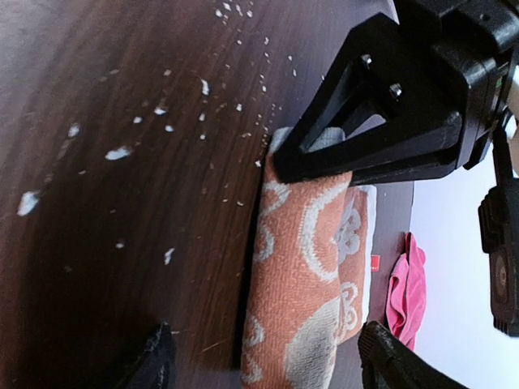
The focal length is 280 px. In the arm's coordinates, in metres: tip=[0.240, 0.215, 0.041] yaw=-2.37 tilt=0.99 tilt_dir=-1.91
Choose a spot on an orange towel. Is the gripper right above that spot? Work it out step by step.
Orange towel: at (312, 245)
Where the gripper would land: (208, 315)
Gap right in the picture ~ 0.027 m
Gap up in the picture ~ 0.032 m
Picture right, in the arm's axes = (cos(yaw), sin(yaw)) = (cos(-2.37), sin(-2.37)) = (-0.717, -0.697)
Picture up, in the arm's axes = (-sin(yaw), cos(yaw)) = (0.697, -0.717)
Move = gap right * picture right + gap up * picture up = 0.027 * (-0.717, -0.697) + 0.032 * (0.697, -0.717) = (0.003, -0.042) m
Target = tip + move = (0.240, 0.215) + (0.003, -0.042) = (0.243, 0.173) m
Distance to move = sqrt(0.003**2 + (-0.042)**2) = 0.042 m
Lined up (within 0.02 m)? 0.042 >= 0.02, so no
